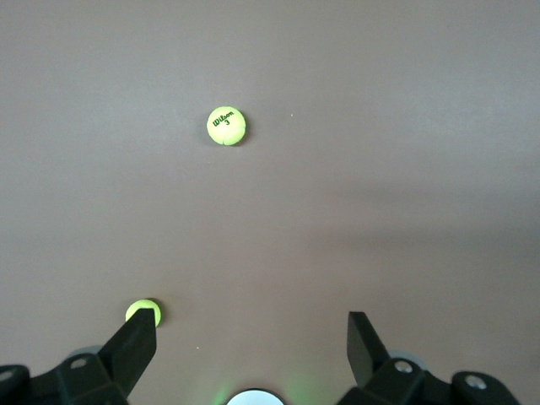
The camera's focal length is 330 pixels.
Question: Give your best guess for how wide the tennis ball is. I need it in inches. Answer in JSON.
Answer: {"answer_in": 2.7}

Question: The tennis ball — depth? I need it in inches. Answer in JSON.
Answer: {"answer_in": 22.4}

